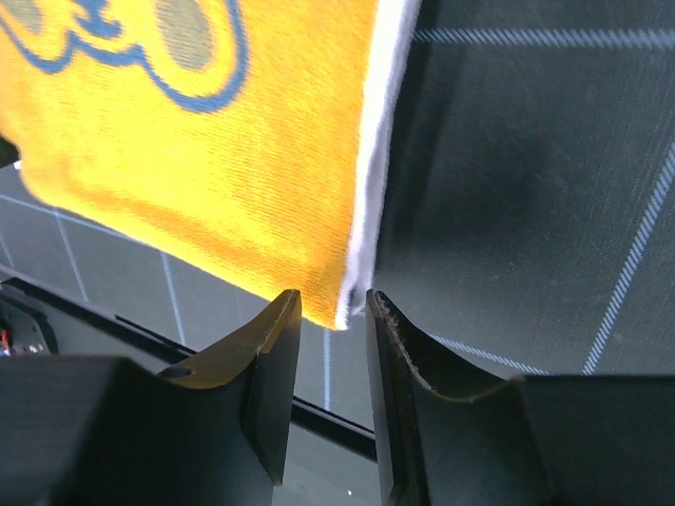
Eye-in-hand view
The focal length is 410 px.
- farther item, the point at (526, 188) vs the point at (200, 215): The point at (200, 215)
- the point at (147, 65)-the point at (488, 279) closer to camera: The point at (488, 279)
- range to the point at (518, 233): 13.3 centimeters
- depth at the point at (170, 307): 25.6 centimeters
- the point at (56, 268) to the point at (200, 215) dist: 19.7 centimeters
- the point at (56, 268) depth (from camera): 31.3 centimeters
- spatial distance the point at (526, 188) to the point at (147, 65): 15.8 centimeters
